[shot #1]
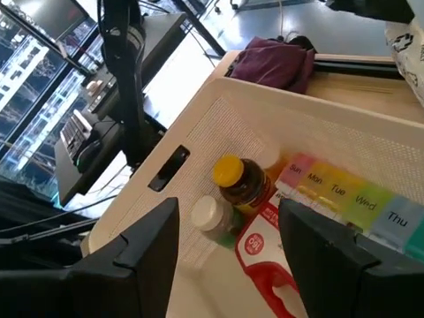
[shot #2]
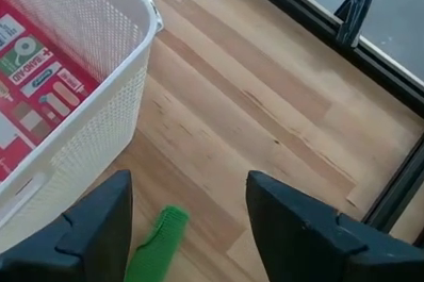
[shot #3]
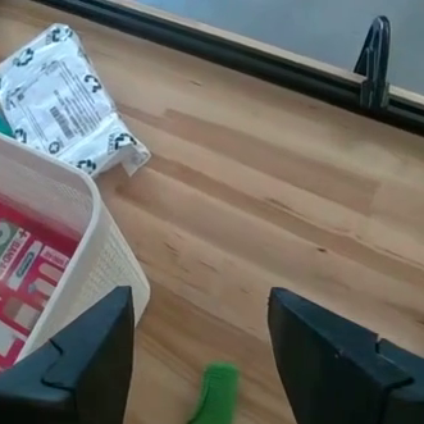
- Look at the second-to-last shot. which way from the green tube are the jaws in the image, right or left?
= right
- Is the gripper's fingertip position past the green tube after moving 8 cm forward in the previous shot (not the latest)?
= No.
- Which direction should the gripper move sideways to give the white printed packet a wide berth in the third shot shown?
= right
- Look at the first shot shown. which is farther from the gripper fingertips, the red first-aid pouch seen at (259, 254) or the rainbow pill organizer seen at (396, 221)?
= red first-aid pouch
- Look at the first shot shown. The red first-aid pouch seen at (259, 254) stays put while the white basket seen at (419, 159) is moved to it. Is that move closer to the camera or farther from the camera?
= farther
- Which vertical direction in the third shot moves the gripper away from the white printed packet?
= down
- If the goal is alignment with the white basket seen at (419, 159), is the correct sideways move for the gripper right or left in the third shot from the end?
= right
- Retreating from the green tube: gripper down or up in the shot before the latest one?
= up
